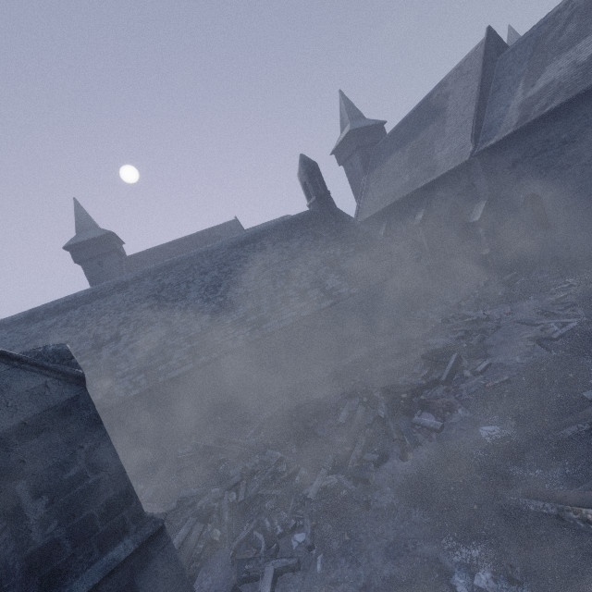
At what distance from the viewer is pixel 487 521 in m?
4.72

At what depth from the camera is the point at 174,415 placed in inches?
525

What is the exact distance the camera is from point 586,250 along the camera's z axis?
1350cm

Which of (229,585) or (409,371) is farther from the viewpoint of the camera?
(409,371)

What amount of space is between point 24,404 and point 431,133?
23.9 m

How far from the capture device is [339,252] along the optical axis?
1855 centimetres

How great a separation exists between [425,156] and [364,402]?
710 inches

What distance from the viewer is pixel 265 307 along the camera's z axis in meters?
15.8

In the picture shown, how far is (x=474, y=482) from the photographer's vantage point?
5332mm

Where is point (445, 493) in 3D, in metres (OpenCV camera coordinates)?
(2.78, 3.67, 5.50)

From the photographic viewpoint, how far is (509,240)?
16.3 metres

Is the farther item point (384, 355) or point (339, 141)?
point (339, 141)

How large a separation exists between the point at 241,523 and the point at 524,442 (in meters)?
6.22

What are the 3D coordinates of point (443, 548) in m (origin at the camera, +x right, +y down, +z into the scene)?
(2.37, 4.06, 4.75)

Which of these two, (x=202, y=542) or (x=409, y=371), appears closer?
(x=202, y=542)

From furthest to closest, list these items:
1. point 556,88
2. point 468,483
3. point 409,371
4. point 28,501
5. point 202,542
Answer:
point 556,88 → point 409,371 → point 202,542 → point 468,483 → point 28,501

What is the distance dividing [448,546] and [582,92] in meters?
15.7

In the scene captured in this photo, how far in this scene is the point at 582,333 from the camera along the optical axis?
845 cm

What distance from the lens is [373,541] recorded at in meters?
5.35

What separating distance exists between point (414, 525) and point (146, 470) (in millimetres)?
10746

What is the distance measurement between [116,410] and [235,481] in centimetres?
779

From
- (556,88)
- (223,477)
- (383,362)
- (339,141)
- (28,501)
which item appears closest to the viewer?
(28,501)

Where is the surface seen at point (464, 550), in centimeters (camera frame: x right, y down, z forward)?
(262, 395, 459)
